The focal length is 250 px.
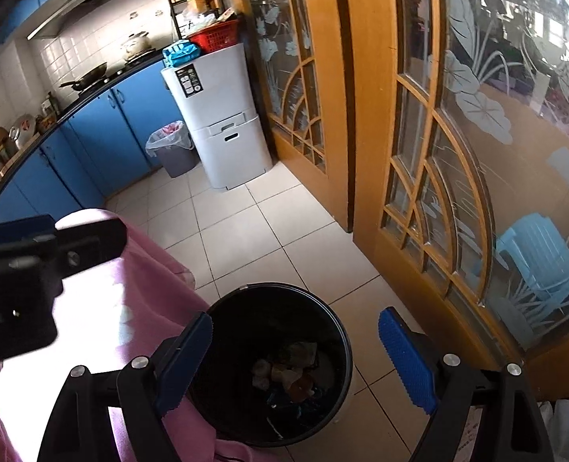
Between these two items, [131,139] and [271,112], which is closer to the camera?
[271,112]

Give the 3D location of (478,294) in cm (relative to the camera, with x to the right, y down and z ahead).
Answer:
(39.3, 12.2, 36.5)

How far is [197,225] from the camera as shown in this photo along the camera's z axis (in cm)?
110.8

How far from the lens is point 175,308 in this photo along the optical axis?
29.8 centimetres

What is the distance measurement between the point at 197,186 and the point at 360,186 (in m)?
0.972

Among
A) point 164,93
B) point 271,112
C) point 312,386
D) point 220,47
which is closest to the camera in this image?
point 312,386

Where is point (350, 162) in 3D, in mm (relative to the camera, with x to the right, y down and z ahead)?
(187, -197, 663)

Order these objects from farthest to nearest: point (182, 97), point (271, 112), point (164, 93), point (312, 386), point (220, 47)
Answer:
point (164, 93) > point (271, 112) > point (182, 97) > point (220, 47) > point (312, 386)

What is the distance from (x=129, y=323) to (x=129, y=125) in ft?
5.212

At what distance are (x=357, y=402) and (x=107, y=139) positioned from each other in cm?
188.8

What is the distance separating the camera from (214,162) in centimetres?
111.5

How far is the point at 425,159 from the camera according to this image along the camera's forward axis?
38.5 centimetres

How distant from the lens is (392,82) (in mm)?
360

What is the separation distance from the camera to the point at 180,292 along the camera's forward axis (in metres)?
0.320

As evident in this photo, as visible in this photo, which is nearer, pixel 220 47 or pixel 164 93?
pixel 220 47

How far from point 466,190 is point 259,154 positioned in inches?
39.51

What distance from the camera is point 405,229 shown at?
54.3 cm

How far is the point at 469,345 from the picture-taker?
40.9cm

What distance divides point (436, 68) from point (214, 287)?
914 millimetres

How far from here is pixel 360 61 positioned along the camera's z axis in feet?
1.305

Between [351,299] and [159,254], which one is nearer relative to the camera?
[159,254]

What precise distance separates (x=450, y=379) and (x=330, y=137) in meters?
0.714

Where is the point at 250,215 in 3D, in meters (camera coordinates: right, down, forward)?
(-0.152, -0.070, 1.078)
